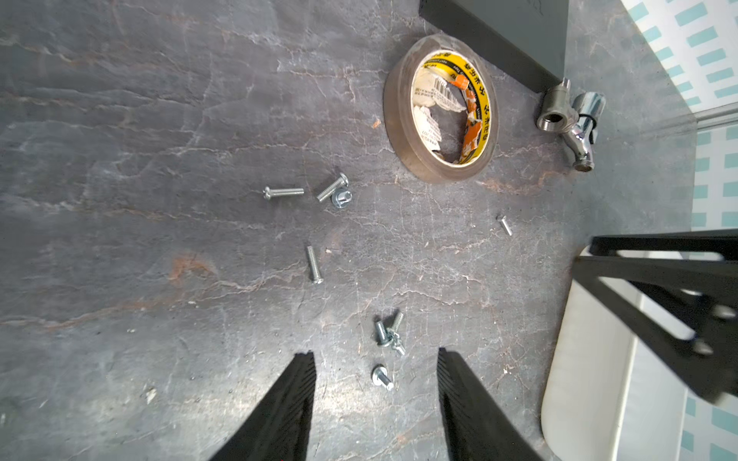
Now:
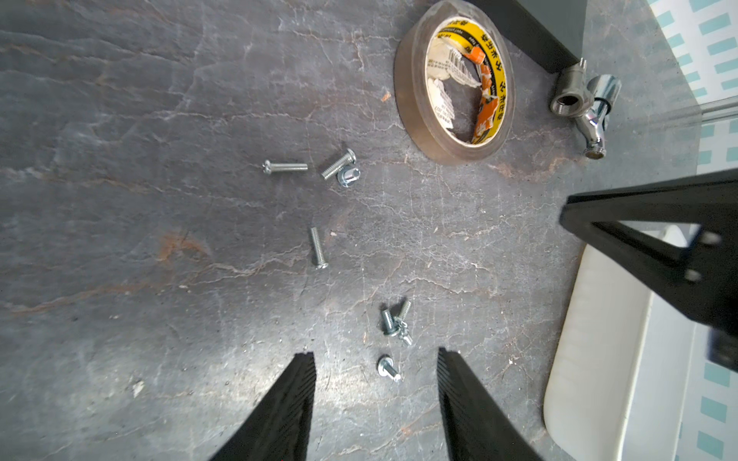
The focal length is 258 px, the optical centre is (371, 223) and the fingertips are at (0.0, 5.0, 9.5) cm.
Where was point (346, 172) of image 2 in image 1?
[339, 195]
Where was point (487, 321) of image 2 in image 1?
[480, 331]
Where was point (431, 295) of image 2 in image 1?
[423, 307]
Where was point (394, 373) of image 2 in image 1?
[388, 382]
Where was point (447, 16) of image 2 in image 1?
[430, 51]
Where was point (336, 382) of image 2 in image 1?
[332, 391]
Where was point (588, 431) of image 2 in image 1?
[584, 441]
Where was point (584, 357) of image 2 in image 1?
[578, 366]
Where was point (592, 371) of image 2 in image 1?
[586, 380]
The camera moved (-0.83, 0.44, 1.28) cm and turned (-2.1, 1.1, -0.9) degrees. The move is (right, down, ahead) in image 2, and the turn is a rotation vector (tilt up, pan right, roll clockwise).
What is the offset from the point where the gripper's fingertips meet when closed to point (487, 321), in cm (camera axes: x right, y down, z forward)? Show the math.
Same point in image 1: (480, 331)
Lens distortion: small
Corrected for the turn = (480, 331) rotated by (2.1, -1.1, 0.9) degrees = (471, 321)
Parallax in x = 471 − 487 = -16 px
Pixels from centre = 471 − 371 = 100 px
Depth = (focal length × move right − pixels from centre × move ahead) / parallax = (258 × (-0.83) − 100 × 1.28) / (-16) = (-214.14 − 128) / (-16) = -342.14 / (-16) = 21.4 cm
Right of the camera ≈ 9.6 cm
Down from the camera ≈ 7.6 cm
From the fingertips = (right, down, depth) − fingertips = (9.6, 7.6, 21.4) − (0.0, 5.0, 9.5) = (9.6, 2.6, 11.9) cm
Is that point where the fingertips would close? no
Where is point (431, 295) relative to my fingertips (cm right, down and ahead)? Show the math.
Same point in image 1: (423, 307)
Lens distortion: small
Corrected for the turn = (423, 307) rotated by (2.1, -1.1, 0.9) degrees = (416, 297)
Parallax in x = 416 − 431 = -15 px
Pixels from centre = 416 − 371 = 45 px
Depth = (focal length × move right − pixels from centre × move ahead) / parallax = (258 × (-0.83) − 45 × 1.28) / (-15) = (-214.14 − 57.6) / (-15) = -271.74 / (-15) = 18.1 cm
Right of the camera ≈ 4.2 cm
Down from the camera ≈ 4.7 cm
From the fingertips = (right, down, depth) − fingertips = (4.2, 4.7, 18.1) − (0.0, 5.0, 9.5) = (4.2, -0.3, 8.6) cm
Is that point where the fingertips would close? no
